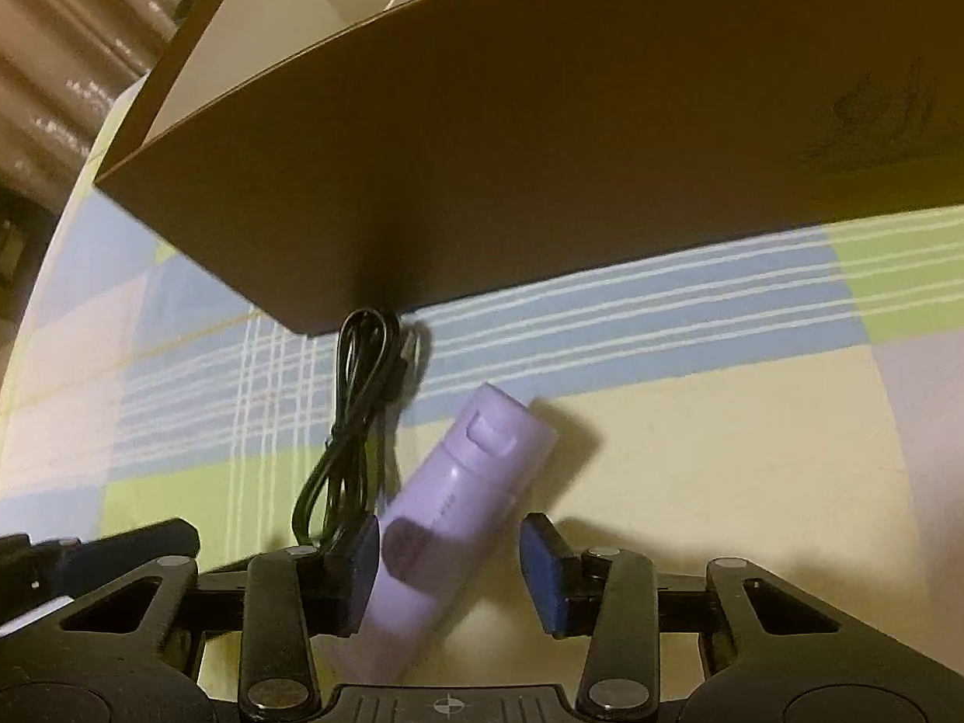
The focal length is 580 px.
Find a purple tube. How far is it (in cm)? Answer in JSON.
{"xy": [450, 534], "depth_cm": 16.3}
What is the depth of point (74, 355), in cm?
35.0
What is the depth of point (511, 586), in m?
0.17
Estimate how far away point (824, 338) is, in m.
0.15
